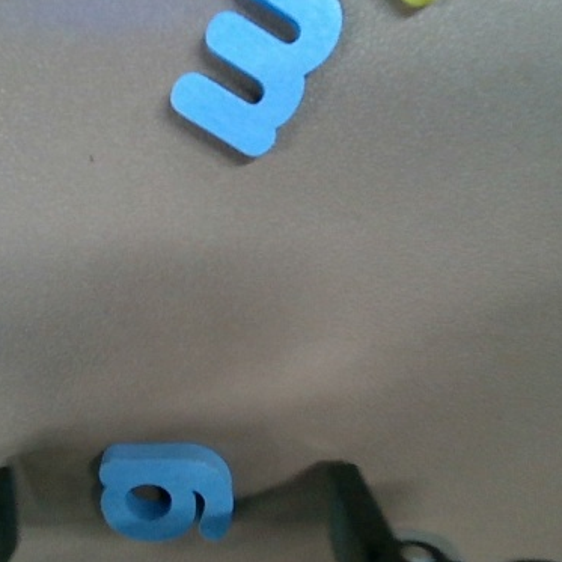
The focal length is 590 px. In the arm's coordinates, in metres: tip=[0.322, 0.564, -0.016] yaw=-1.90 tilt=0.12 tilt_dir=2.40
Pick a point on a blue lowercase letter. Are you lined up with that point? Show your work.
Blue lowercase letter: pixel (166, 493)
Where the gripper would land: (172, 478)
Error right in the image ≈ 0.000 m
Error up in the image ≈ 0.004 m
Image right, in the arm's axes = (cos(yaw), sin(yaw)) = (cos(-1.90), sin(-1.90)) = (-0.323, -0.946)
Image up, in the arm's axes = (-sin(yaw), cos(yaw)) = (0.946, -0.323)
Move = error right × image right + error up × image up = 0.000 × (-0.323, -0.946) + 0.004 × (0.946, -0.323) = (0.004, -0.001) m
Target = tip + move = (0.322, 0.564) + (0.004, -0.001) = (0.326, 0.563) m
Length of the move = √(0.004² + (-0.001)²) = 0.004 m
Lined up (within 0.02 m)? 0.004 < 0.02, so yes
